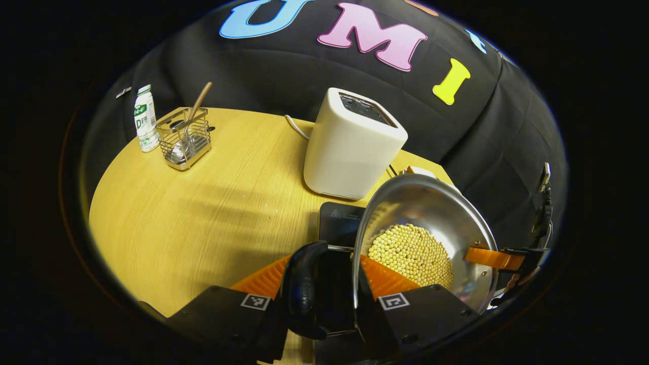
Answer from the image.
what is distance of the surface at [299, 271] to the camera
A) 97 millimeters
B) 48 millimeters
A
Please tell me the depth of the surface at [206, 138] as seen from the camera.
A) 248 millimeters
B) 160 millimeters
A
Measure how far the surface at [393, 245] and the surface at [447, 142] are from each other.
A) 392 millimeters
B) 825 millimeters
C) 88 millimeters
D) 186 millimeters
B
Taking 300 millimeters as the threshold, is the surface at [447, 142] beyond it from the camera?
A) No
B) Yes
B
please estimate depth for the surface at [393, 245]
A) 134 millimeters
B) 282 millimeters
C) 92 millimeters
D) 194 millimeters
D
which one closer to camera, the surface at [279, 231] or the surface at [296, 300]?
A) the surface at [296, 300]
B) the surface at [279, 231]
A
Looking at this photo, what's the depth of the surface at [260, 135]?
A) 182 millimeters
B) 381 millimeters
B
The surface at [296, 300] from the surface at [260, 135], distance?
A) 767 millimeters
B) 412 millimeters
B
